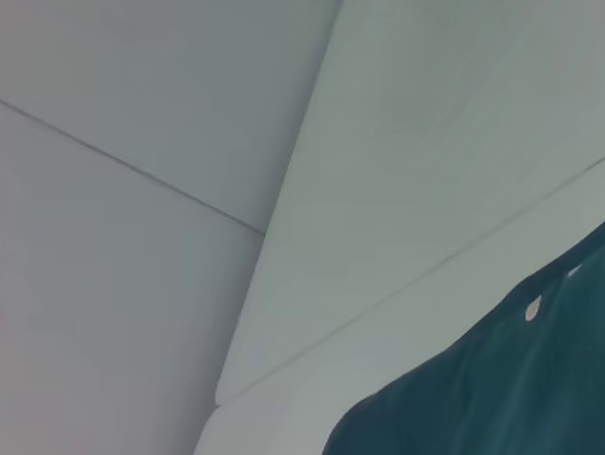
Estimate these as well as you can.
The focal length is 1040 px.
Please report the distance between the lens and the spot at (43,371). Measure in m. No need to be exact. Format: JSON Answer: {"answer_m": 0.96}
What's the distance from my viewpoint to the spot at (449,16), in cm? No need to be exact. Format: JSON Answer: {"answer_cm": 88}
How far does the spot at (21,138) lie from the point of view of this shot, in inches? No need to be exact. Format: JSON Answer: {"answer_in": 40}
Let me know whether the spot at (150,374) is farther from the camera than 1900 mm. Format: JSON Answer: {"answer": false}
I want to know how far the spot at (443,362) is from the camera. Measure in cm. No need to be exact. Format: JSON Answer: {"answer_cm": 59}
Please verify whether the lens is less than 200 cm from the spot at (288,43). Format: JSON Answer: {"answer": true}
